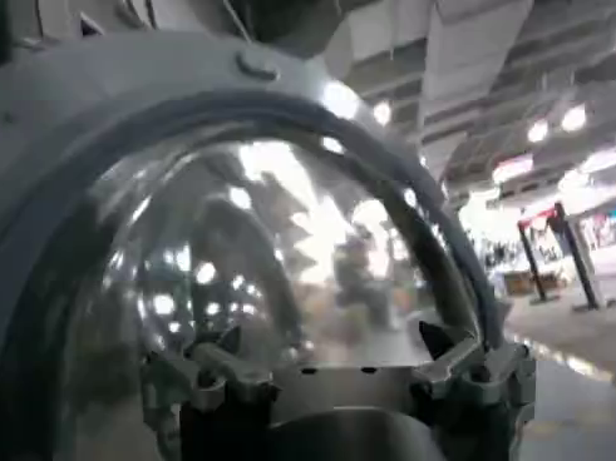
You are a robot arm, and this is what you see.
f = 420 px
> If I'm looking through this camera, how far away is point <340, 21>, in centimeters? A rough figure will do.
The depth is 494 cm.
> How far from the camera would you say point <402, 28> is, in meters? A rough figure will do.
5.26 m from the camera.
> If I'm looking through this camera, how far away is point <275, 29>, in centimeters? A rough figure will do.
Maybe 514 cm.
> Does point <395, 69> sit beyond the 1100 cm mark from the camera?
no
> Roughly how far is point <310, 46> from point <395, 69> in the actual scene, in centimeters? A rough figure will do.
I'd say 148 cm.
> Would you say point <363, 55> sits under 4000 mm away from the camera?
no
